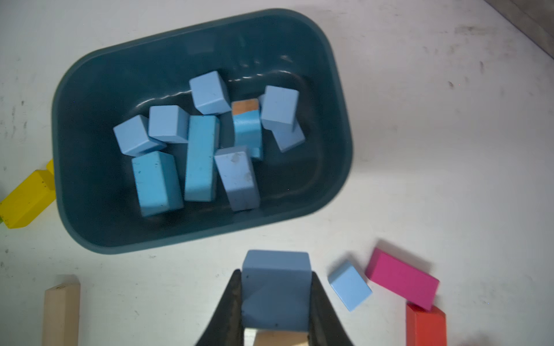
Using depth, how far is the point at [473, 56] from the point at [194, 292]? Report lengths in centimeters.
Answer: 39.5
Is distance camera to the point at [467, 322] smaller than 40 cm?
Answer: yes
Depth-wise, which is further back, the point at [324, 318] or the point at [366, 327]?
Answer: point at [366, 327]
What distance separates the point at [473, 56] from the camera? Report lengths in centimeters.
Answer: 21.9
